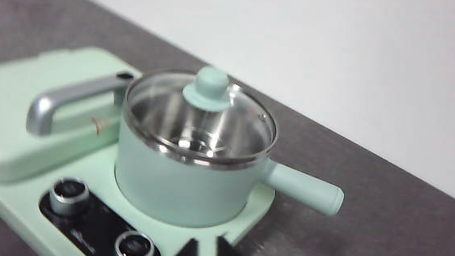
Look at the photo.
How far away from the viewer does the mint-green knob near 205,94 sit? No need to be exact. 34 cm
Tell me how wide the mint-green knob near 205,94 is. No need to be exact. 4 cm
